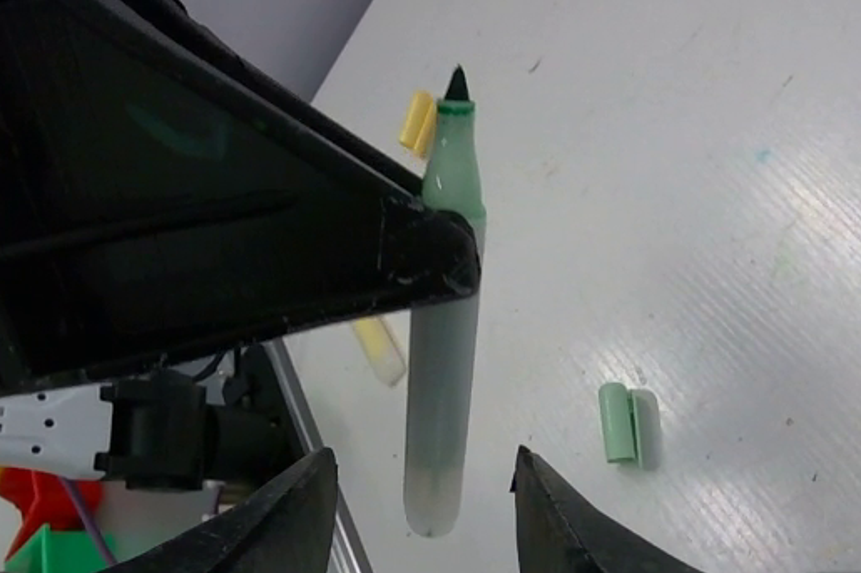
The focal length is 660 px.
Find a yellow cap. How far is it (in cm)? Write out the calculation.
Pixel: (418, 124)
Endpoints: (411, 151), (429, 94)
Span in the image = sqrt((429 - 411)^2 + (151 - 94)^2) = 60 px
Physical span ≈ 4.3 cm
Depth = focal length * physical span / span in the image = 660 * 4.3 / 60 = 47.3 cm
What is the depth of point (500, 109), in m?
0.442
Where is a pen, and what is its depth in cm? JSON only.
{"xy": [445, 356], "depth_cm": 13.7}
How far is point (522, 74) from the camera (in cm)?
43.3
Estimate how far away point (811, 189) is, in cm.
29.7
